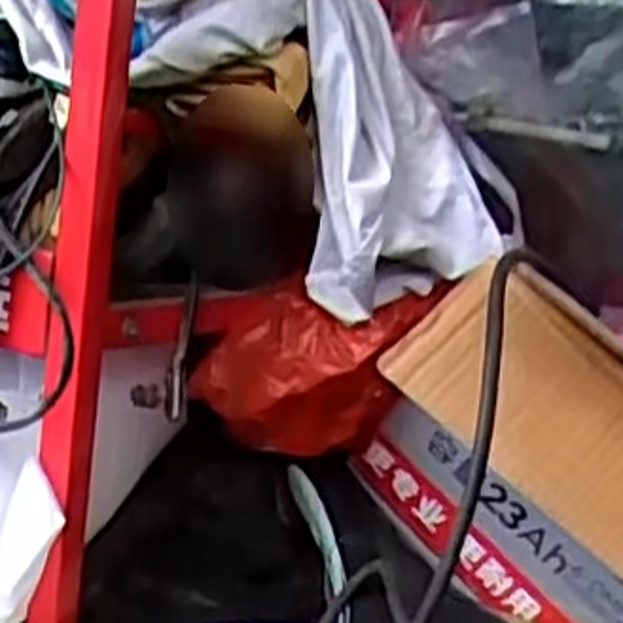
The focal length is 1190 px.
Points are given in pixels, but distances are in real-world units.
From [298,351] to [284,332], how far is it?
0.60 inches

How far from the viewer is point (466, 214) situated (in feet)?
2.221

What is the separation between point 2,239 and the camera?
574 mm

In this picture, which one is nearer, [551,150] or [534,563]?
[534,563]

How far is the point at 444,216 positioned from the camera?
67.5 centimetres

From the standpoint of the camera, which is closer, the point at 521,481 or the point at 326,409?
the point at 521,481

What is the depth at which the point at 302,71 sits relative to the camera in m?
0.641

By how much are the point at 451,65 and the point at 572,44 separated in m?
0.102

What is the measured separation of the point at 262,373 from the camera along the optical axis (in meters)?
0.693

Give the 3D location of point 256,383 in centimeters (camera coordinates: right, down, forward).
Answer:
(-3.2, 4.2, 69.5)

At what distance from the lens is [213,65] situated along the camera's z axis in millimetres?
615

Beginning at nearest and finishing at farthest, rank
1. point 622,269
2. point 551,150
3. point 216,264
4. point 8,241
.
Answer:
point 8,241 < point 216,264 < point 551,150 < point 622,269

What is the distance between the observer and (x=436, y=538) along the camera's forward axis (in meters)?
0.758

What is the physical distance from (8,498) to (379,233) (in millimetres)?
240

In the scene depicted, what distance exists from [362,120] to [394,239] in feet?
0.209

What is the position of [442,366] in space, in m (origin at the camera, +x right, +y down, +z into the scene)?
(0.066, 0.028, 0.611)

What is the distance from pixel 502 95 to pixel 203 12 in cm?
31.4

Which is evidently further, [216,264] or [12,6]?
[216,264]

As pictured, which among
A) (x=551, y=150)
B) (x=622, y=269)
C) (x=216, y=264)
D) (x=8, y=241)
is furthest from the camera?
(x=622, y=269)

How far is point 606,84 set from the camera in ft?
2.893

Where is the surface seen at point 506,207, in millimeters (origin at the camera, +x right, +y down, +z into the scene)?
(115, -60, 738)

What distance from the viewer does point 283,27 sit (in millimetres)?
621

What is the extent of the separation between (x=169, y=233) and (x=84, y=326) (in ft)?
0.298
